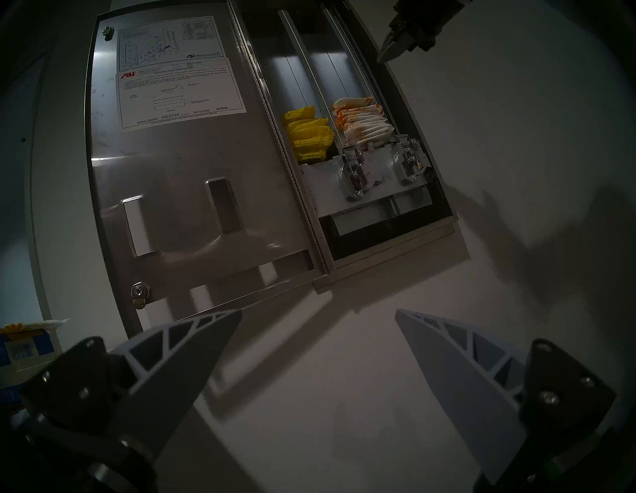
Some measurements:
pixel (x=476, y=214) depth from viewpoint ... 54.9 cm
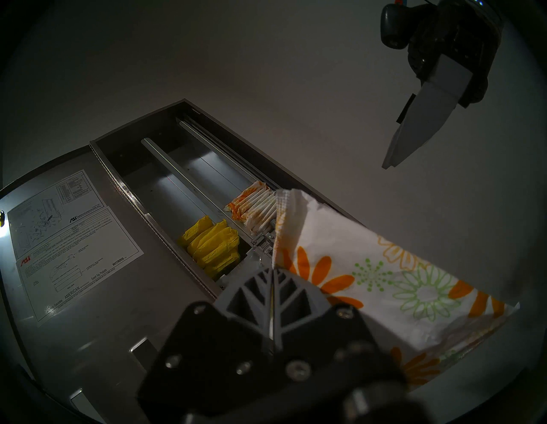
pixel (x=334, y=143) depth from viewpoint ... 64.9 cm
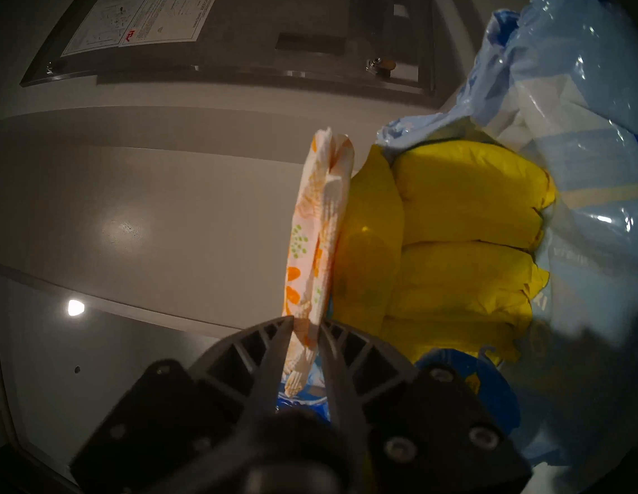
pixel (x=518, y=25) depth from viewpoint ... 7.5 cm
